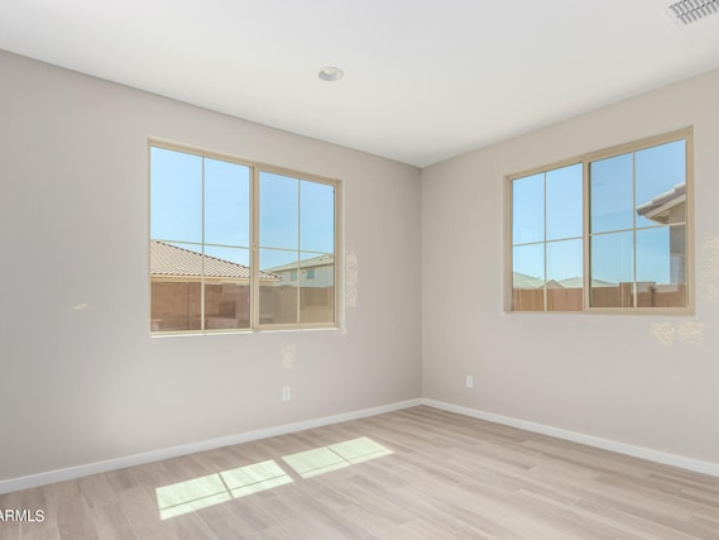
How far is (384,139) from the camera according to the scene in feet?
14.4

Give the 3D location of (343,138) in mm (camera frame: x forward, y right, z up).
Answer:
(4359, -159, 1269)

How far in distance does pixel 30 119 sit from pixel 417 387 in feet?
13.9

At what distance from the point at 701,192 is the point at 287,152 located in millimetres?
3244

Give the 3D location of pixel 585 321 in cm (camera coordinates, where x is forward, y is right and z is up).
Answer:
(370, 185, -42)

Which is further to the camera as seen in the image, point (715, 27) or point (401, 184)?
point (401, 184)

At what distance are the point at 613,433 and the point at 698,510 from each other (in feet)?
3.29

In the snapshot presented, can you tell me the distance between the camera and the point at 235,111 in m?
3.72

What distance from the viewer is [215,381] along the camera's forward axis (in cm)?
362

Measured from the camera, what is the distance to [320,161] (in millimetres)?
4406

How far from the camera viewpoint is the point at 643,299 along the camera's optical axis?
3.42 metres

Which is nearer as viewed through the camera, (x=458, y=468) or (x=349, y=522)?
(x=349, y=522)

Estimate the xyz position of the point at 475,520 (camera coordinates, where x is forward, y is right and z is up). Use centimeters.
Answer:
(239, 62, -133)

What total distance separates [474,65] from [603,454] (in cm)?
297

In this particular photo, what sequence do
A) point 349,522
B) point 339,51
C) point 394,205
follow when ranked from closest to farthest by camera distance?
point 349,522 → point 339,51 → point 394,205

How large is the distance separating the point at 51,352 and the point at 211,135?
6.42 feet

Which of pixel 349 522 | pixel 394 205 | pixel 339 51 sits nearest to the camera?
pixel 349 522

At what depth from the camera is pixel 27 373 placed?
2.82m

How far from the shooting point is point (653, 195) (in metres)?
3.41

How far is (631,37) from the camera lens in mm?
2654

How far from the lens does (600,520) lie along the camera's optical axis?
2378 millimetres

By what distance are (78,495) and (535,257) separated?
393 cm

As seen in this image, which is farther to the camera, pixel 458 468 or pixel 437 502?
pixel 458 468
